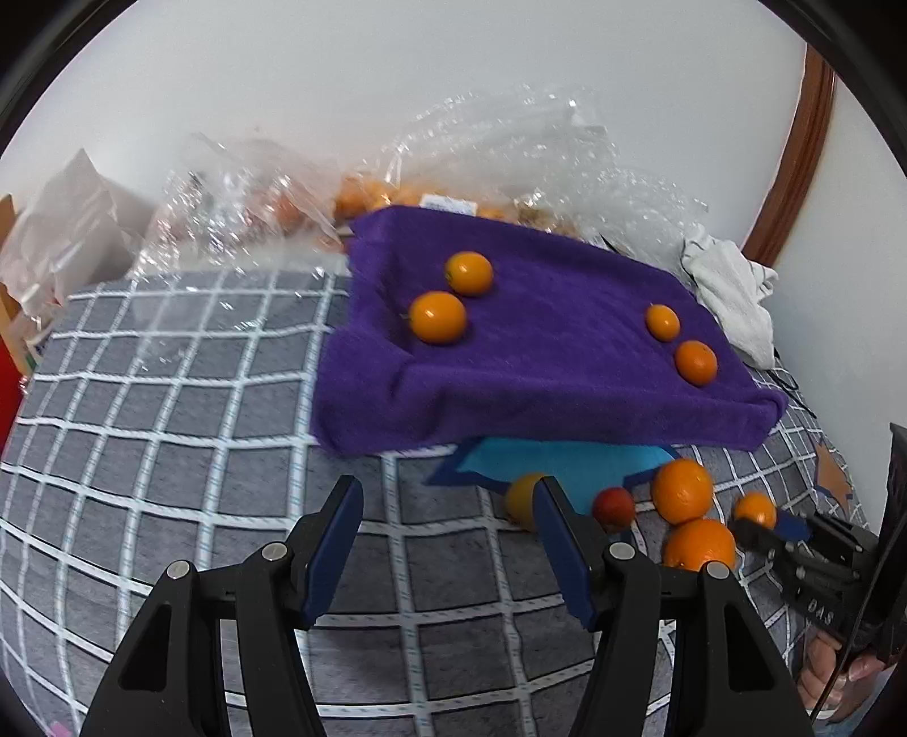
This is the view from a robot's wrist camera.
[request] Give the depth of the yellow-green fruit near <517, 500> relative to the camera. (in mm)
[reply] Estimated at 143 millimeters.
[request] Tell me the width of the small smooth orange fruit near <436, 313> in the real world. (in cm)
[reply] About 3.3 centimeters.
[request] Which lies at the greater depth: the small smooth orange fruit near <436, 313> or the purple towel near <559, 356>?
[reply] The purple towel is more distant.
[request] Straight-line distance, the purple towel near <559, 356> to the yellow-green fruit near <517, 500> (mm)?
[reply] That's roughly 121 millimeters.
